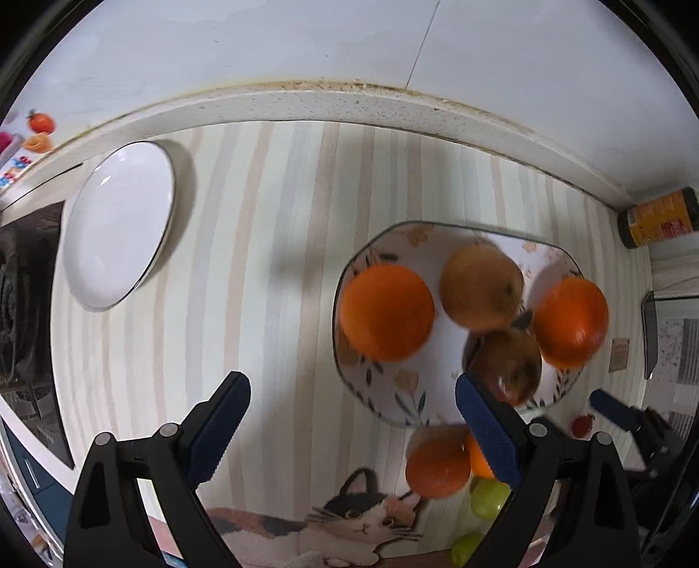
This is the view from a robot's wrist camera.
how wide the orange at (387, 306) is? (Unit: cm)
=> About 6.0 cm.
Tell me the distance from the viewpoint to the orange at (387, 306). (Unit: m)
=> Depth: 0.152 m.
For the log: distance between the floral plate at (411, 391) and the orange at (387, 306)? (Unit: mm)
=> The distance is about 90 mm.
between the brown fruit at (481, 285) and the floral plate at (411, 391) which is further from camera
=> That's the floral plate.
